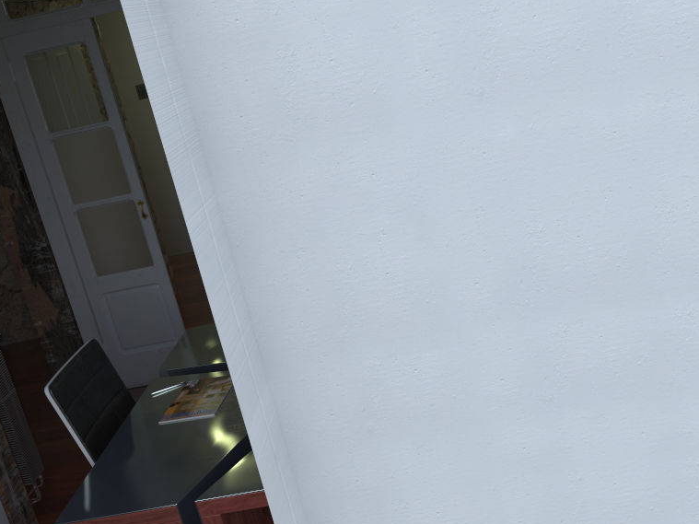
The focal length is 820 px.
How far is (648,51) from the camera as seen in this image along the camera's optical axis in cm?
148

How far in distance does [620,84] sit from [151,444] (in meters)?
2.11

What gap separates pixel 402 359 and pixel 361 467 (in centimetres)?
28

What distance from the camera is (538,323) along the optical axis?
1685mm

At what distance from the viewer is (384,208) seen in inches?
64.3

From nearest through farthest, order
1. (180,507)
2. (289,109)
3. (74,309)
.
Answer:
(289,109)
(180,507)
(74,309)

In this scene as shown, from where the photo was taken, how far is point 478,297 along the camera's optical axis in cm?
168

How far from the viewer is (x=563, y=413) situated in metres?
1.75

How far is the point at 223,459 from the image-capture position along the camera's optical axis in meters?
2.74

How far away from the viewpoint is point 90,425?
3113mm

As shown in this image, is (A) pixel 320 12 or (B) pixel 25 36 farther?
(B) pixel 25 36

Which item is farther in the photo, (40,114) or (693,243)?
(40,114)

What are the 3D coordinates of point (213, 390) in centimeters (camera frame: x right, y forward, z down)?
(-52, 322, 49)

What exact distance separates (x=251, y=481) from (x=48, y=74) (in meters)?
2.96

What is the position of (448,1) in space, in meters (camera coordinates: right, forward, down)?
(0.19, 1.48, -0.49)

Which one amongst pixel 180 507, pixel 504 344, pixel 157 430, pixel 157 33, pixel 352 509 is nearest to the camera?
pixel 157 33

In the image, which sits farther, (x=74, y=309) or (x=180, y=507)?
(x=74, y=309)

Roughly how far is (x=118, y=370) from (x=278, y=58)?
393cm

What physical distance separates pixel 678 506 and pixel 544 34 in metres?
1.07

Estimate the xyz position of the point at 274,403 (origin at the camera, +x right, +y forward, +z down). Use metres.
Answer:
(-0.16, 1.80, 0.30)

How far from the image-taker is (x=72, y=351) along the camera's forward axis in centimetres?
512

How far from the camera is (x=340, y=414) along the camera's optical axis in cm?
180

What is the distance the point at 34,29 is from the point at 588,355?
382cm
